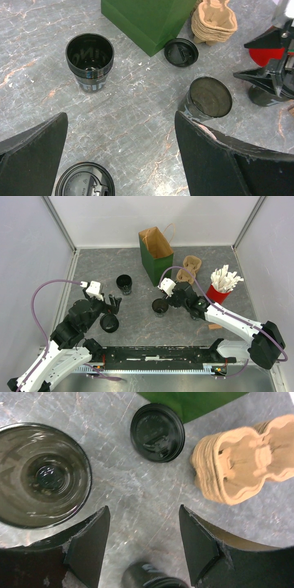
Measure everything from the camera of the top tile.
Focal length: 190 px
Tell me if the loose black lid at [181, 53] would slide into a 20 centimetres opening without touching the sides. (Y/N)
Y

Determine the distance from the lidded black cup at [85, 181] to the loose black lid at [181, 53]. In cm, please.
40.3

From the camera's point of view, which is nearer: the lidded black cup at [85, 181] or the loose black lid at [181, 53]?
lidded black cup

